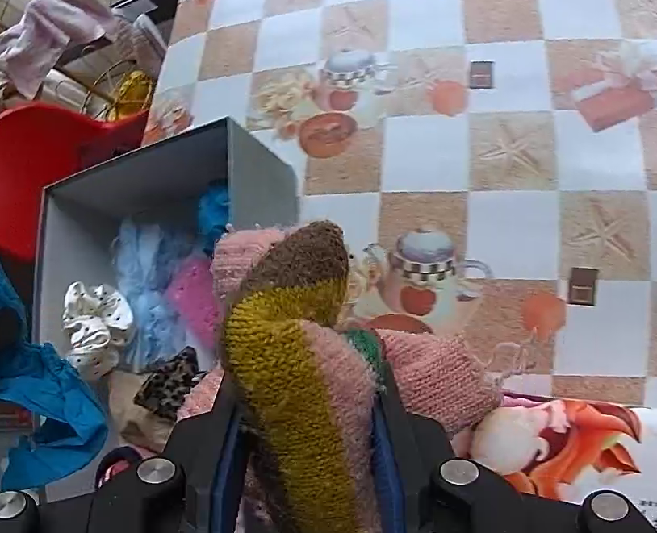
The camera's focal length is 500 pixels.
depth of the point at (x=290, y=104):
16.4 inches
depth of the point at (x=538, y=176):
12.7 inches
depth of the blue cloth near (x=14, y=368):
8.3 inches
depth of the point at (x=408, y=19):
15.2 inches
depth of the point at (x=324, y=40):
16.4 inches
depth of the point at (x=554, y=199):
12.5 inches
